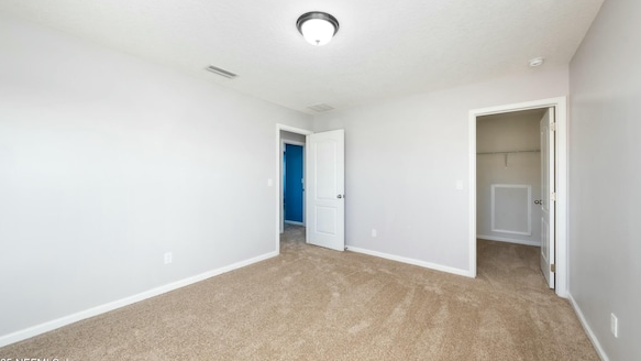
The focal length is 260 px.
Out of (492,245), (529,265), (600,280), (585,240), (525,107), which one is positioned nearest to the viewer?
(600,280)

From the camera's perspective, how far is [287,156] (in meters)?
7.02

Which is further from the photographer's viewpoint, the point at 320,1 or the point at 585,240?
the point at 585,240

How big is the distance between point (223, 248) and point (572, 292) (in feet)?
12.6

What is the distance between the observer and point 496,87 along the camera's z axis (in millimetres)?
2976

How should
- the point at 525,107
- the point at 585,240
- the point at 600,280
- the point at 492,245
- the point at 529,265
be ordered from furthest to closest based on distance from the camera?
the point at 492,245
the point at 529,265
the point at 525,107
the point at 585,240
the point at 600,280

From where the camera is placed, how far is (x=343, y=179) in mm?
4285

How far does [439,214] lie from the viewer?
340 centimetres

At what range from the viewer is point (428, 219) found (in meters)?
3.49

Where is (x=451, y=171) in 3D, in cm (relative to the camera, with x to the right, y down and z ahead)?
(172, -12, 328)

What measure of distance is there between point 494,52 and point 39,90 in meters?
3.91

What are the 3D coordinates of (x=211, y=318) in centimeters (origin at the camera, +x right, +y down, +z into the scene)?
(-95, 122, 229)

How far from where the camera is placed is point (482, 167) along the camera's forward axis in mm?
5174

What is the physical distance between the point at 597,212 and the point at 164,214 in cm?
389

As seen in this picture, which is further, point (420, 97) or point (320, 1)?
point (420, 97)

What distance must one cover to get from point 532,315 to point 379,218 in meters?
2.11

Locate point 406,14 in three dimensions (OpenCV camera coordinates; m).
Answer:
(0.63, -1.21, 1.86)

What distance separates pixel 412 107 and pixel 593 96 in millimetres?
1915

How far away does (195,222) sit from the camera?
3118 millimetres

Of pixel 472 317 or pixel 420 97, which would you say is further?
pixel 420 97

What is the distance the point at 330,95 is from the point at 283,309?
278 centimetres

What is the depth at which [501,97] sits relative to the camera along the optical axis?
2.94 meters

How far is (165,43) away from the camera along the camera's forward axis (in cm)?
235
